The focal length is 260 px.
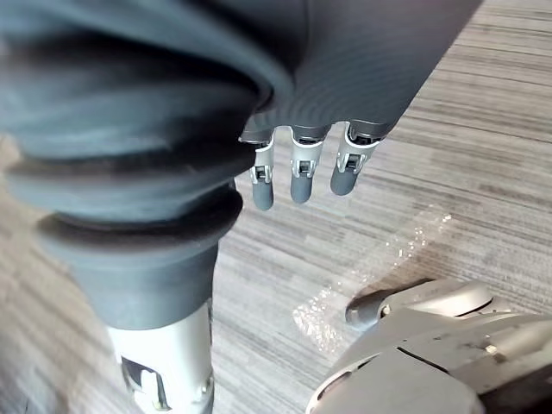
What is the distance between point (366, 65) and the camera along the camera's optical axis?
71mm

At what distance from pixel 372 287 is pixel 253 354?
323 millimetres

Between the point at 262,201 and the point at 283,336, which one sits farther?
the point at 283,336

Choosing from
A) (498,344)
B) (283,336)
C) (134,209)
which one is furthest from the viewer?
(283,336)

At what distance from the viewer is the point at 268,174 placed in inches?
6.50

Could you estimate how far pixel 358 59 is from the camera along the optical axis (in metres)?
0.068

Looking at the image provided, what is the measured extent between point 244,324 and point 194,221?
63.7cm

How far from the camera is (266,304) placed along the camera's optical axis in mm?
627

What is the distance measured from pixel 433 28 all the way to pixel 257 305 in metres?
0.633

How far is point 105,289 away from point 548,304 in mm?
664

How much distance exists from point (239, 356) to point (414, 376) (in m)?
0.618

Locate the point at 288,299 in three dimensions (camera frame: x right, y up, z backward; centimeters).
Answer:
(4.4, -19.3, -60.9)

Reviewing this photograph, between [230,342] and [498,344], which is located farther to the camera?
[230,342]

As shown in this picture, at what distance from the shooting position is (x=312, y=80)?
0.240 feet

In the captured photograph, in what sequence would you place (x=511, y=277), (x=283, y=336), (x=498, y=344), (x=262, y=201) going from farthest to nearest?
(x=283, y=336)
(x=511, y=277)
(x=262, y=201)
(x=498, y=344)

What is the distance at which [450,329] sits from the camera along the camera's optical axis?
16.3cm

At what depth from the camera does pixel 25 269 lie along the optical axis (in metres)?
0.980

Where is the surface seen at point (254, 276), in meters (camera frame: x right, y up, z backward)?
(-0.039, -0.147, -0.648)

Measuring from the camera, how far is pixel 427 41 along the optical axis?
6.6 cm

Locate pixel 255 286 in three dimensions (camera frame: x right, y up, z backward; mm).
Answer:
(-35, -172, -642)

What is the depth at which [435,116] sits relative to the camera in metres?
0.549

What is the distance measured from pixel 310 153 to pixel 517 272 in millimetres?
545

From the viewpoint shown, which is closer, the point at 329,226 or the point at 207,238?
the point at 207,238
